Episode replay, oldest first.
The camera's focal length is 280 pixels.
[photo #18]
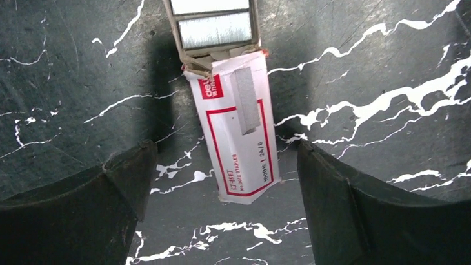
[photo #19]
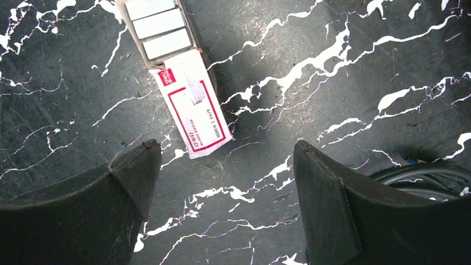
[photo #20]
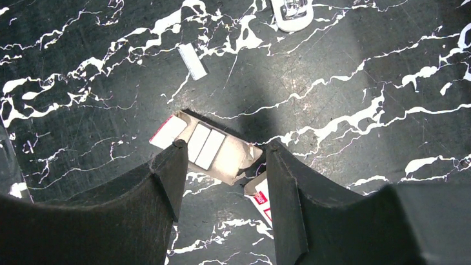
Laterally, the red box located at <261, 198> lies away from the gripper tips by 2.5 centimeters right.
